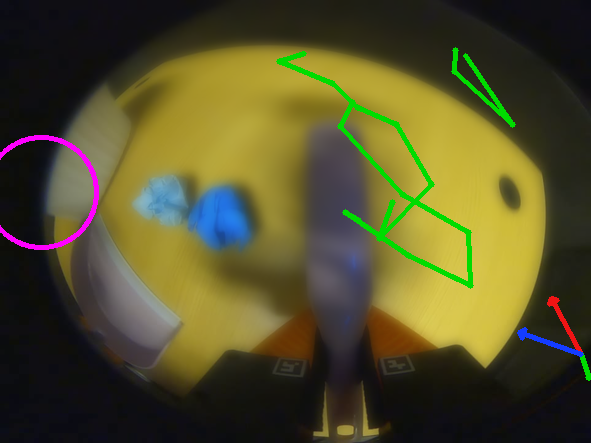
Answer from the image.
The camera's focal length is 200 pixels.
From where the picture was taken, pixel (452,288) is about 13 centimetres away.
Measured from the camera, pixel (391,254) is 14 centimetres away.
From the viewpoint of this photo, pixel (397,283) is 14 centimetres away.
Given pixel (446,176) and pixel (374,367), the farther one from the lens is pixel (446,176).
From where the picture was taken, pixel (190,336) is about 15 centimetres away.
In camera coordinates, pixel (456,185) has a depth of 14 centimetres.
